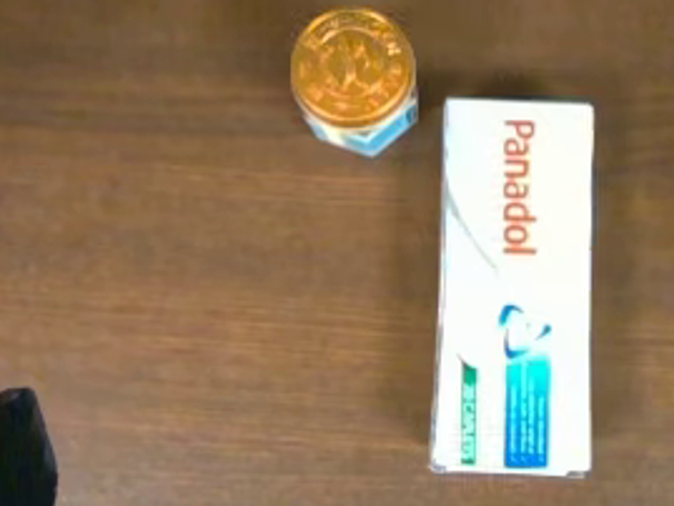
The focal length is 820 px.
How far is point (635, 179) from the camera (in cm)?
30.2
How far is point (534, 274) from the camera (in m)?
0.263
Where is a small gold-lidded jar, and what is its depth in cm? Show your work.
Location: (354, 76)
Edges: (291, 82), (414, 82)
Apparent size = 414 - 291 = 123 px
Physical size ≈ 3.8 cm
Distance = focal length × physical size / apparent size = 820 × 3.8 / 123 = 25.3 cm
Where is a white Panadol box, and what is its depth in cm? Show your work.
Location: (514, 284)
Edges: (510, 471), (515, 100)
Apparent size = √((515 - 510)² + (471 - 100)²) = 371 px
Physical size ≈ 11.9 cm
Distance = focal length × physical size / apparent size = 820 × 11.9 / 371 = 26.3 cm
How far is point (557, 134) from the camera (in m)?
0.275
